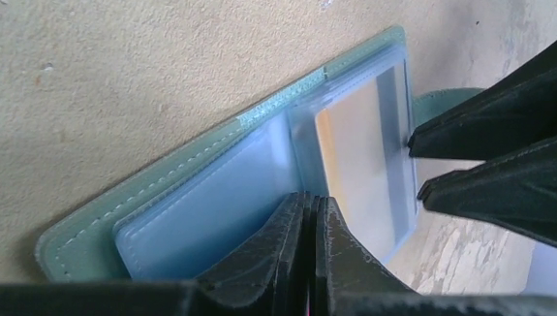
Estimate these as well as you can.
**camera to the point at (188, 11) distance pls**
Estimated at 0.110 meters.

**Which one is less deep in the scene, the point at (421, 103) or the point at (380, 102)?**
The point at (380, 102) is the nearer one.

**What depth does the camera see the point at (423, 80) at?**
Approximately 0.215 meters.

**Now find how far the point at (188, 11) is from the point at (213, 198).**
Best guess: 0.051 meters.

**From this vantage point, how far off is the point at (151, 62)?**
Roughly 0.106 meters.

**What depth does the camera see the point at (497, 176) at?**
Around 0.142 meters.

